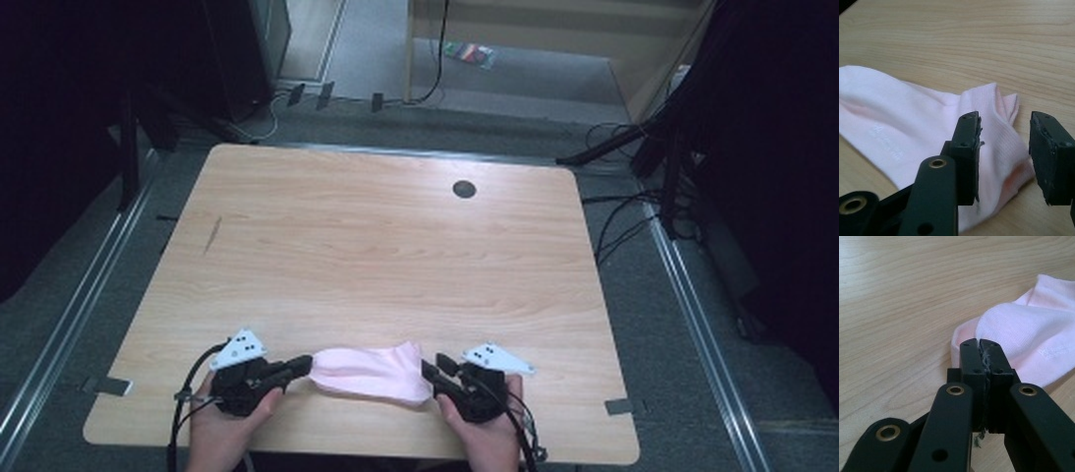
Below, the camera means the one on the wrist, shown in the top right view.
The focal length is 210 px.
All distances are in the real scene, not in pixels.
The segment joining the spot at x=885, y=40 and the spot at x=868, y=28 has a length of 8.2 centimeters.
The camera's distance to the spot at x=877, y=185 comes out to 16.4 centimeters.
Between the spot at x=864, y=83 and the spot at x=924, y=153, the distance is 8.4 centimeters.
